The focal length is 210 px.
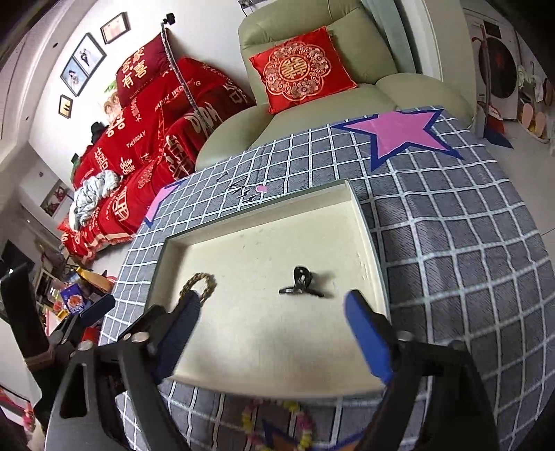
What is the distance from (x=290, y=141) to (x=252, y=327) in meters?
0.346

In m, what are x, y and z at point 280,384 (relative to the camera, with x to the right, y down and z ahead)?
(0.008, 0.136, 0.163)

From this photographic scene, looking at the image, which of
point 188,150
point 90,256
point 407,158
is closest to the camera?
point 407,158

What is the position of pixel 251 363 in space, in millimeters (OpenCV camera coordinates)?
(-20, 126, 186)

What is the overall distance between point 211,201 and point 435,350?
0.398 m

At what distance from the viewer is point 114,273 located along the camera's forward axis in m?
1.632

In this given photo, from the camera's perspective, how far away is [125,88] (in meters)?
1.112

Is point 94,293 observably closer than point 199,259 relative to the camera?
No

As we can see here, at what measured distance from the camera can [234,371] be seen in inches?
7.37

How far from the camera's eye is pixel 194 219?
0.384 meters

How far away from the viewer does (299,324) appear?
0.626ft

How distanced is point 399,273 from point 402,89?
0.694 m

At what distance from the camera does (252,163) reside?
1.325ft

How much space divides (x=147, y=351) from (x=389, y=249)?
0.215m

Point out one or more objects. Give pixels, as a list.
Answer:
- bead bracelet [278,423]

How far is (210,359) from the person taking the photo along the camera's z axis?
0.672ft

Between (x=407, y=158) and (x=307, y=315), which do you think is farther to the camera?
(x=407, y=158)

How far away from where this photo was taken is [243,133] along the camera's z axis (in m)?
0.737
